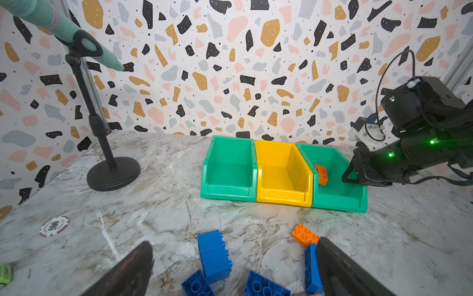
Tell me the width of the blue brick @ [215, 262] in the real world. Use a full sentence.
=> For the blue brick @ [215, 262], the width is 4.1 cm.
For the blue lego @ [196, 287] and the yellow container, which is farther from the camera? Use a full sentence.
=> As for the blue lego @ [196, 287] and the yellow container, the farther away is the yellow container.
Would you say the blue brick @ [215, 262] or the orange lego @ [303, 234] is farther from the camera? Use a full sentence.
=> Of the blue brick @ [215, 262] and the orange lego @ [303, 234], the one sitting further away is the orange lego.
